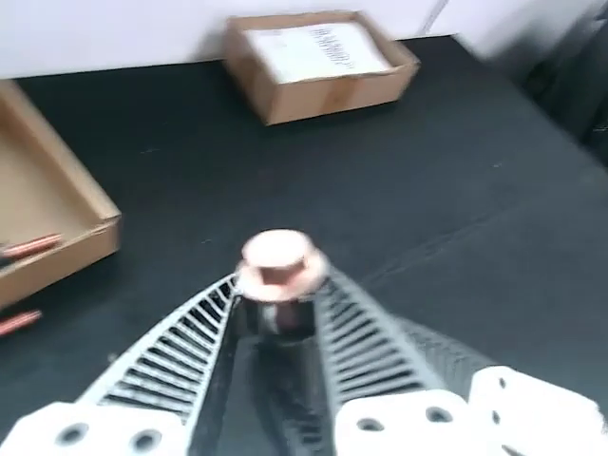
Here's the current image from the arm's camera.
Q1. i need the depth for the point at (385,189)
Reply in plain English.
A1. Approximately 0.390 metres.

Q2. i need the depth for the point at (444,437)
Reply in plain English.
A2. Approximately 0.070 metres.

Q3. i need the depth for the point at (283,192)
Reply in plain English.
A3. Approximately 0.359 metres.

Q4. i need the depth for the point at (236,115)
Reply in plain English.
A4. Approximately 0.386 metres.

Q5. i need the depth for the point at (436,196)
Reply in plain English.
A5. Approximately 0.402 metres.

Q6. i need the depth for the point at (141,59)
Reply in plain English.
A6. Approximately 0.415 metres.

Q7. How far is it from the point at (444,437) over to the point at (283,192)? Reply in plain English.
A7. Approximately 0.297 metres.

